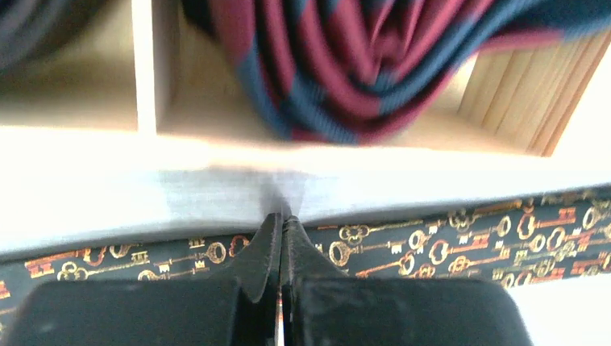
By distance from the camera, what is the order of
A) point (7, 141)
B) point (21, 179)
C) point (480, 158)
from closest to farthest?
point (7, 141)
point (480, 158)
point (21, 179)

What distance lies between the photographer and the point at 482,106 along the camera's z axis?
4.48 inches

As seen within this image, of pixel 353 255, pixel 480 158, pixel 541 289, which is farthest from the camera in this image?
pixel 541 289

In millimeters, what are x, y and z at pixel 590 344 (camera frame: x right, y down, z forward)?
(200, 121, 251)

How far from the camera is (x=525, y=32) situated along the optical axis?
81 mm

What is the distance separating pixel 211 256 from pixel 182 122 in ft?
0.247

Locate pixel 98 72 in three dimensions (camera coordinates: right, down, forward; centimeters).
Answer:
(-5.9, -2.9, 9.7)

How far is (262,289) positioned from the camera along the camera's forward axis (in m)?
0.068

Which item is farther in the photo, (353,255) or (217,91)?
(353,255)

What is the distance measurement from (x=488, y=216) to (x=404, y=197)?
4.2cm

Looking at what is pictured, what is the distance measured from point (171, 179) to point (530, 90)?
121 millimetres

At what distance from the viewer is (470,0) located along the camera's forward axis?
0.068 meters

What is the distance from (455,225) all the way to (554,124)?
0.243 feet

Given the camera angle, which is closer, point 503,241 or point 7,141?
point 7,141

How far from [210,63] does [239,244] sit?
0.074m

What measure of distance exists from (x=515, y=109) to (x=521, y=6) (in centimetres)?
3.9

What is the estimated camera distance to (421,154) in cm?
9.1

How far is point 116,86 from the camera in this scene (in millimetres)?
94

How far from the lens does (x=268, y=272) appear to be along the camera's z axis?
8.2 cm

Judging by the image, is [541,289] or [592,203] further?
[541,289]

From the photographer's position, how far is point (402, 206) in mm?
160

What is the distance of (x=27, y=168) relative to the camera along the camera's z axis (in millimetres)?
117

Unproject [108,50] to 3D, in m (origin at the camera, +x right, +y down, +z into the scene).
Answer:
(-0.056, -0.035, 0.097)
